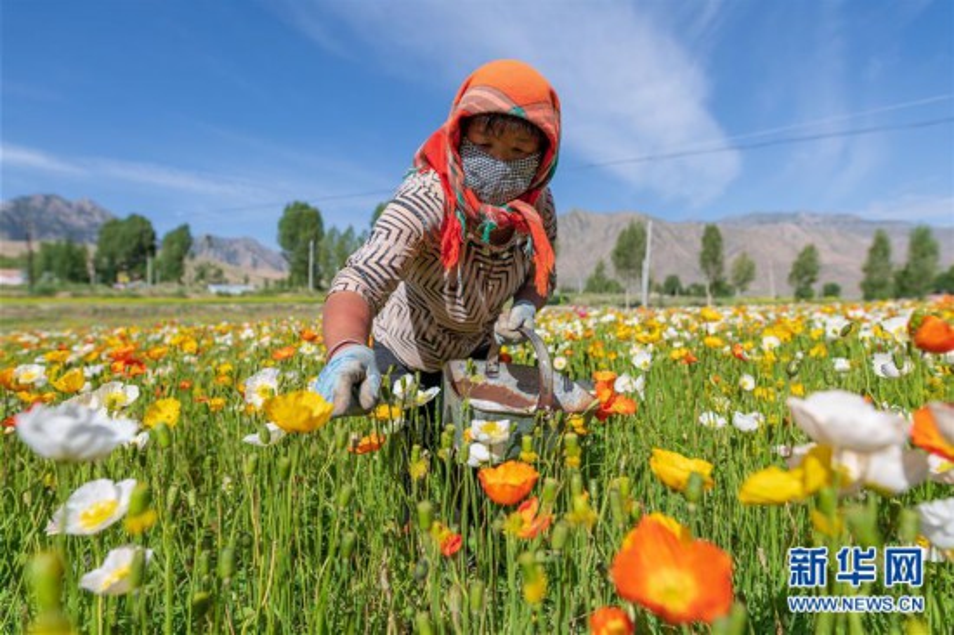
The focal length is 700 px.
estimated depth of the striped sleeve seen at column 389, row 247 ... 148 centimeters
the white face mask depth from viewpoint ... 156 centimeters
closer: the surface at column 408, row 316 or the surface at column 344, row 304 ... The surface at column 344, row 304
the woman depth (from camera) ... 155 centimeters
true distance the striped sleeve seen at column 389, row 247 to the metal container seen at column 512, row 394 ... 40 centimeters
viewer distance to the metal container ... 142 centimeters
